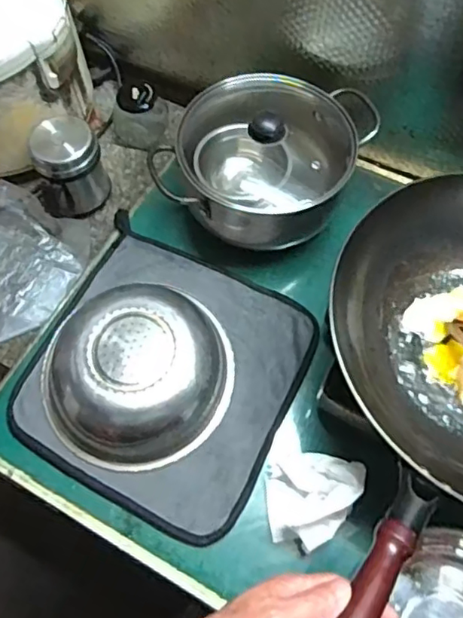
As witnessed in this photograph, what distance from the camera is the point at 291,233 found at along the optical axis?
74.1 cm

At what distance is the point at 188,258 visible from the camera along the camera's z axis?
76.7 centimetres

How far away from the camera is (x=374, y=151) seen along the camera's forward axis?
0.839 metres

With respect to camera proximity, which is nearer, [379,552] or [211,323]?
[379,552]

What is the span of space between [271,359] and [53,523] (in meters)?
0.901

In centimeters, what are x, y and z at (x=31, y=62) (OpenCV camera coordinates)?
(-24.9, -30.6, 67.1)

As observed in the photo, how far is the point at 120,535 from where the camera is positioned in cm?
63.9

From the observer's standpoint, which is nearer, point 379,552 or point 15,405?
point 379,552

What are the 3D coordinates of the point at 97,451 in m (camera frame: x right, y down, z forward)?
(-0.145, 0.148, 0.646)

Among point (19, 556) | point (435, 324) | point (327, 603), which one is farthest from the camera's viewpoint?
point (19, 556)

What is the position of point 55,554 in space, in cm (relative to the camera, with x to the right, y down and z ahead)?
(-39.3, 53.2, 136.5)

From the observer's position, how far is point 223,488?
0.644 metres

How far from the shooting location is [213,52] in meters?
0.815

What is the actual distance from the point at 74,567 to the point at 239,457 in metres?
0.871

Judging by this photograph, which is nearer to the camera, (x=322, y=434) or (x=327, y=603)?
(x=327, y=603)

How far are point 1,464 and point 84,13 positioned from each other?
2.169 ft

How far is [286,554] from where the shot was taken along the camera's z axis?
625 mm

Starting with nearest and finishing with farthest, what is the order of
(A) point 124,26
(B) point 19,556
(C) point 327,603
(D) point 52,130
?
(C) point 327,603 < (D) point 52,130 < (A) point 124,26 < (B) point 19,556

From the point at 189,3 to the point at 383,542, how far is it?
698mm

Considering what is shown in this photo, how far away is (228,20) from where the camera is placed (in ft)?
2.456

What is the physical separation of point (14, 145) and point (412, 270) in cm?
54.5

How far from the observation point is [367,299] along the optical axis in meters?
0.638

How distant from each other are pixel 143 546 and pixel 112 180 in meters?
0.489
